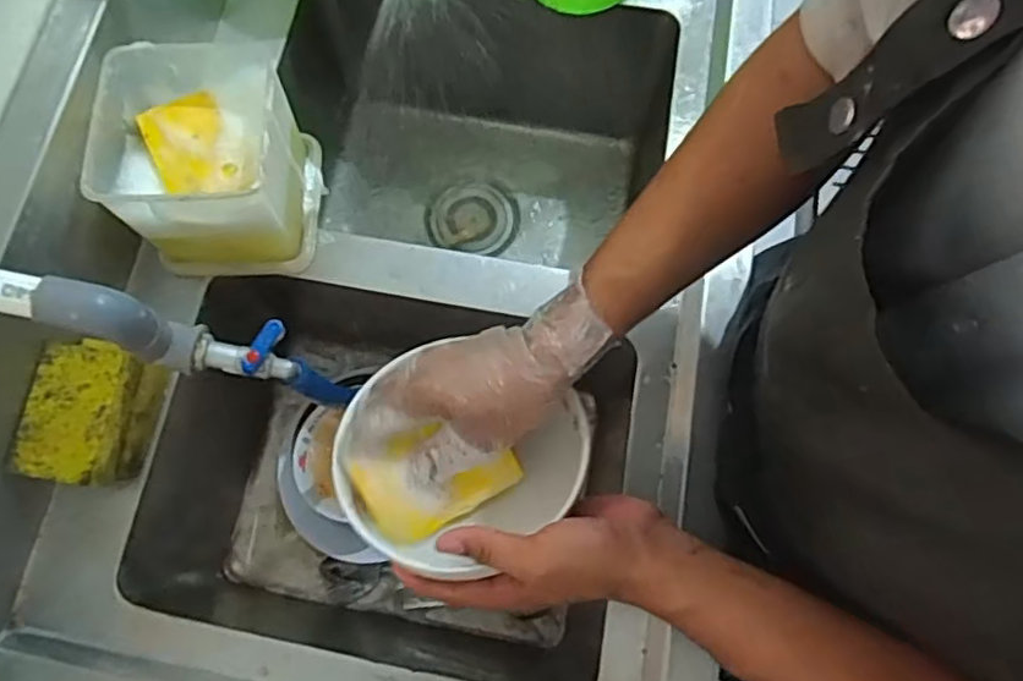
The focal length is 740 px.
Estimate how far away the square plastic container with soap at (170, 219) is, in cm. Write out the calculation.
Edge pixels: (83, 159), (321, 159)
True size ~ 20.8 cm
Size in the image = 321 - 83 = 238 px
Distance = focal length * true size / size in the image = 740 * 20.8 / 238 = 64.7 cm
